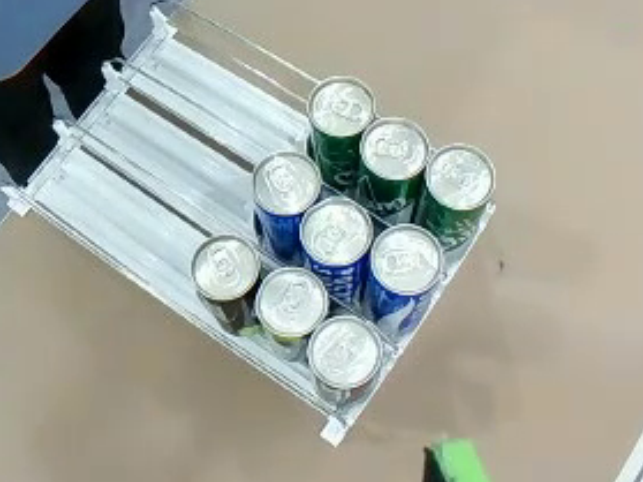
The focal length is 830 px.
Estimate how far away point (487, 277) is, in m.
0.695
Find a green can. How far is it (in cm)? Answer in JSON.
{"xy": [459, 174], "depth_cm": 58.4}
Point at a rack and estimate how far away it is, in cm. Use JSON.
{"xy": [146, 176], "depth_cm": 77.4}
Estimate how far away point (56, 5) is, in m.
0.588
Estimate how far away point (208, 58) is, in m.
0.809
